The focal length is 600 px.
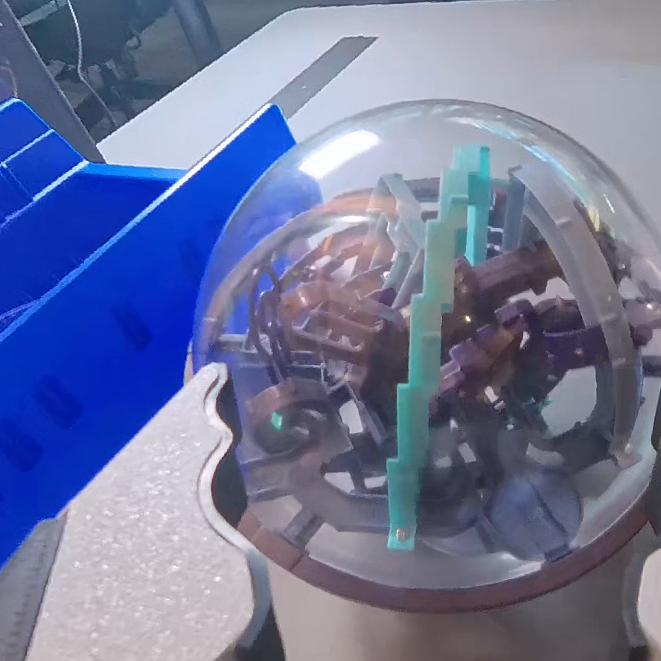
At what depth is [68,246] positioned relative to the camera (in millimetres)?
493

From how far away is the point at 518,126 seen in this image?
16.1cm

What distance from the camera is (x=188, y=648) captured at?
0.225 ft

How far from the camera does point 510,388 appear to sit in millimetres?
134

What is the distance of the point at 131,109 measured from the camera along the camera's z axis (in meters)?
2.652

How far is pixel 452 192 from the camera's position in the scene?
0.492 feet
